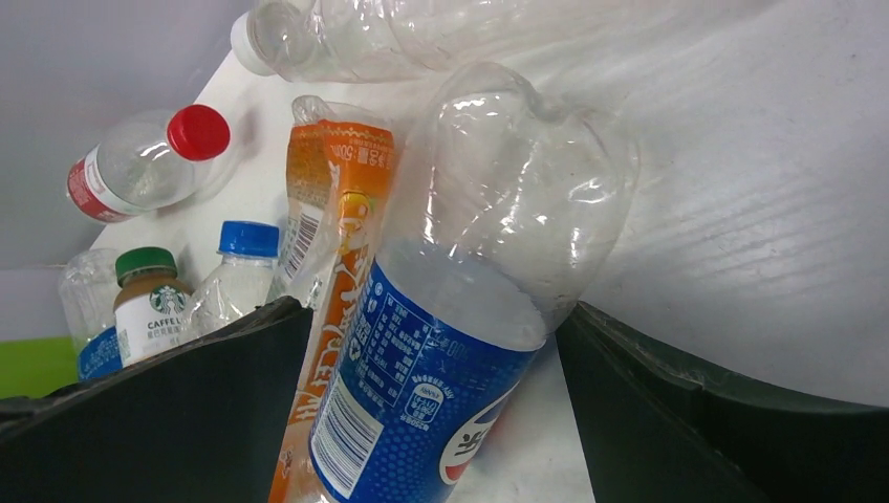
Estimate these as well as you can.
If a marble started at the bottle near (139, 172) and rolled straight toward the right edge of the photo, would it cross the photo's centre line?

yes

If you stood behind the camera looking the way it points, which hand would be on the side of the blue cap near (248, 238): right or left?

left

